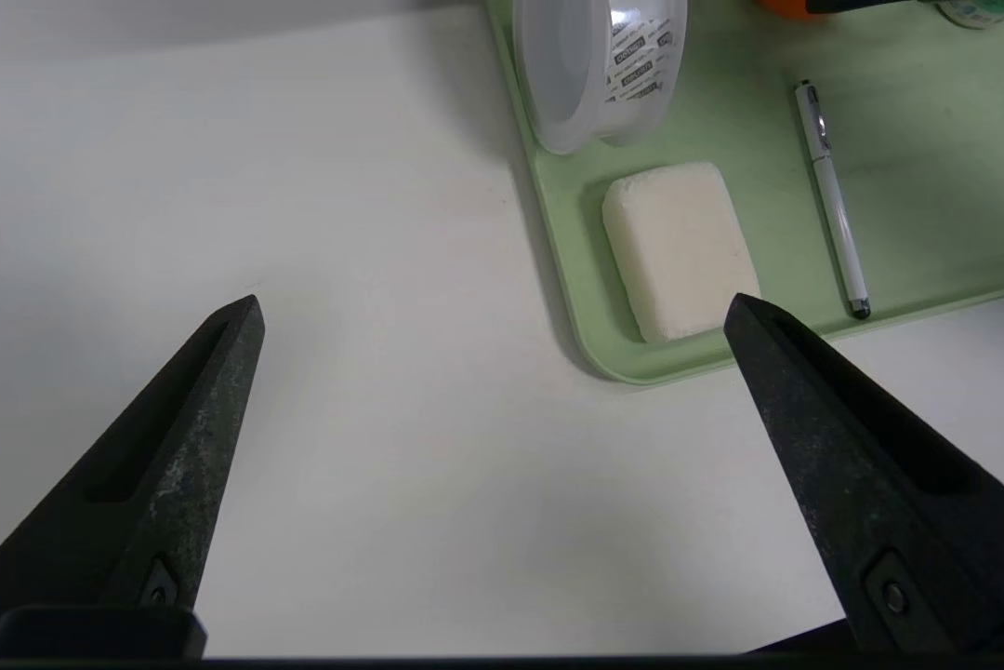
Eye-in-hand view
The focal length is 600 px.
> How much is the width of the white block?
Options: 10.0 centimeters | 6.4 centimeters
6.4 centimeters
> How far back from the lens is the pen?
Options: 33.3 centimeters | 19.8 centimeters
33.3 centimeters
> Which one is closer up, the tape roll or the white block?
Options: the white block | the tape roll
the tape roll
